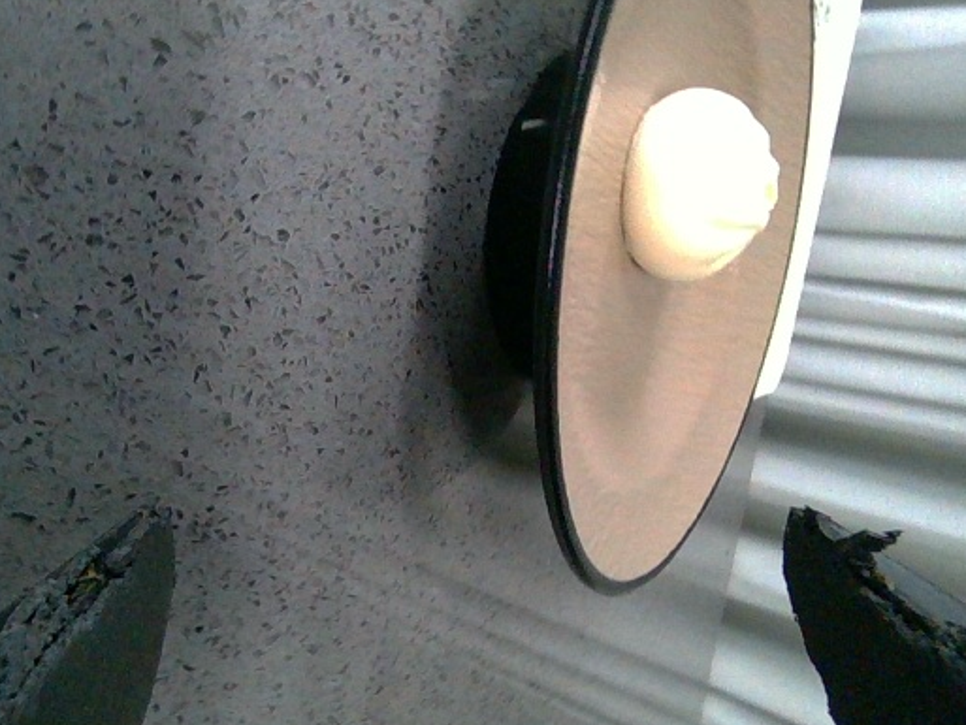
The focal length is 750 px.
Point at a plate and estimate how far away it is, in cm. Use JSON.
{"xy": [686, 447], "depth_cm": 28.8}
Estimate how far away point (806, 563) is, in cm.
9.5
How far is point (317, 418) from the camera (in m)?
0.17
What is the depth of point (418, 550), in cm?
22.0
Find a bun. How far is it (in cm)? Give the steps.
Position in the image: (699, 181)
Edges: (692, 278), (709, 89)
Size in the image = sqrt((709 - 692)^2 + (278 - 89)^2) = 190 px
Physical size ≈ 5.7 cm
Depth = focal length * physical size / size in the image = 750 * 5.7 / 190 = 22.5 cm
